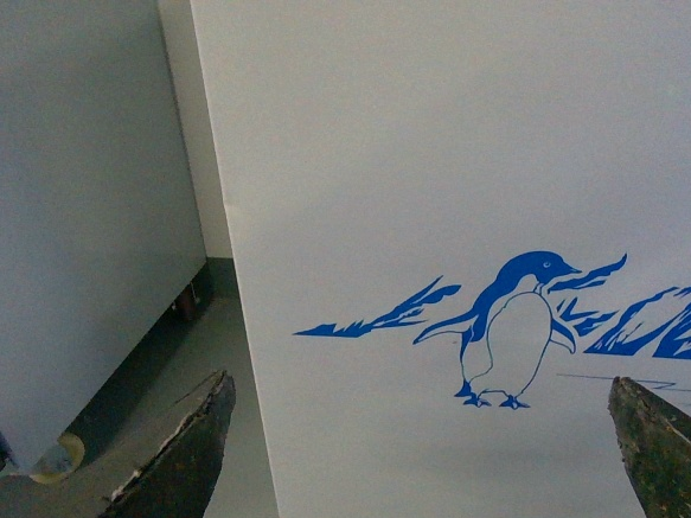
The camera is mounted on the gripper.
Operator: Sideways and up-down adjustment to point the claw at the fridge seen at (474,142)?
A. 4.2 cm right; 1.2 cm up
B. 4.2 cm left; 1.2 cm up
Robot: A.
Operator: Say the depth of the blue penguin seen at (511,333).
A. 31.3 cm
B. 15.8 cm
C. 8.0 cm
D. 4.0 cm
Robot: A.
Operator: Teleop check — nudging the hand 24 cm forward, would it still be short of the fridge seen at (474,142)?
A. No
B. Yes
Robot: A.
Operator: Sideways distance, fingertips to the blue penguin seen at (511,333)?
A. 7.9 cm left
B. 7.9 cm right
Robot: B.
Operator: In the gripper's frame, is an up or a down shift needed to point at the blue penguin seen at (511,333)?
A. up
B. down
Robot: B.
